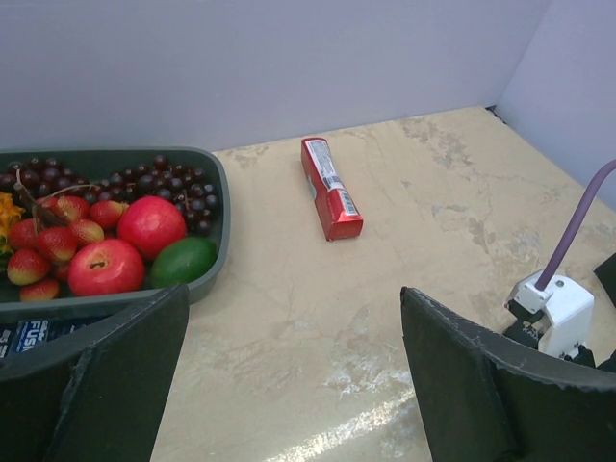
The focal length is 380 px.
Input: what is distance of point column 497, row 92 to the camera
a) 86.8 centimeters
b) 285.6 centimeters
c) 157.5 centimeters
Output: a
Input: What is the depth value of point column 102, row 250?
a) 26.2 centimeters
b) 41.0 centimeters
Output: b
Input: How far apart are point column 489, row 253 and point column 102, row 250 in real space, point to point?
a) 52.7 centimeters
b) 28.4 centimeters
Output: a
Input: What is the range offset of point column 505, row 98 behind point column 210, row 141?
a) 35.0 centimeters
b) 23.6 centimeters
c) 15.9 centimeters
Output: b
